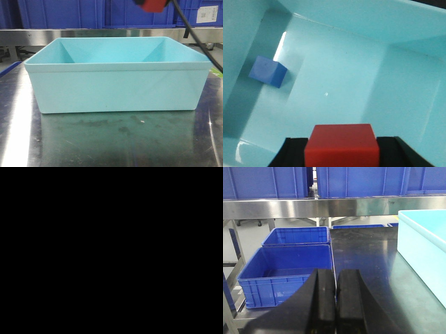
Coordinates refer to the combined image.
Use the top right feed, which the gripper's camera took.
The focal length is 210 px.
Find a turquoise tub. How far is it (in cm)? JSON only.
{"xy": [409, 25], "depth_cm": 26.6}
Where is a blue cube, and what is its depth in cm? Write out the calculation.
Pixel: (267, 71)
Edges: (264, 82), (273, 60)
Apparent size = √((273 − 264)² + (82 − 60)²) = 24 px
Physical size ≈ 3.5 cm
Depth = focal length × physical size ÷ apparent size = 210 × 3.5 ÷ 24 = 30.6 cm
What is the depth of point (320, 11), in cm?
31.1
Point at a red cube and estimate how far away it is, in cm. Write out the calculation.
Pixel: (341, 162)
Edges: (304, 163), (379, 163)
Apparent size = 379 − 304 = 75 px
Physical size ≈ 3.3 cm
Depth = focal length × physical size ÷ apparent size = 210 × 3.3 ÷ 75 = 9.2 cm
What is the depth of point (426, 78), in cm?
32.4
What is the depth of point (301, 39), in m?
0.349
